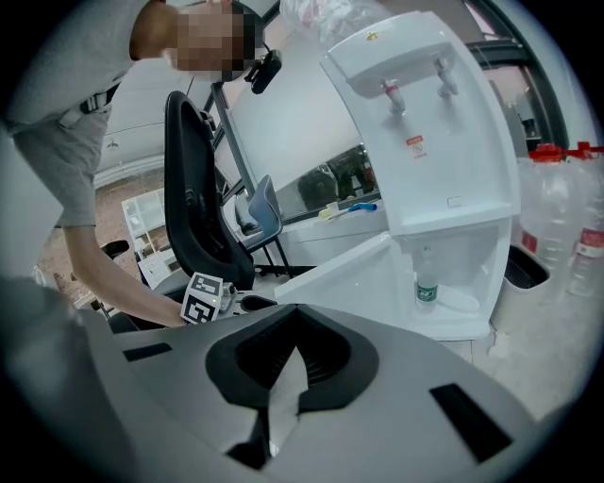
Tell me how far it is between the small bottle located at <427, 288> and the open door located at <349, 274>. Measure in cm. Roughly 26.6cm.
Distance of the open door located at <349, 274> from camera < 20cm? No.
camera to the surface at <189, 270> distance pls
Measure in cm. Roughly 30.1cm.
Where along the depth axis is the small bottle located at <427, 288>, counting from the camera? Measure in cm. Roughly 31.2cm.
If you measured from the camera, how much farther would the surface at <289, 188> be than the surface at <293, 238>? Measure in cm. Roughly 35.2cm.
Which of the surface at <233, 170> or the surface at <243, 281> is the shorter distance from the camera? The surface at <243, 281>.
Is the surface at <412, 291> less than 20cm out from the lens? No.
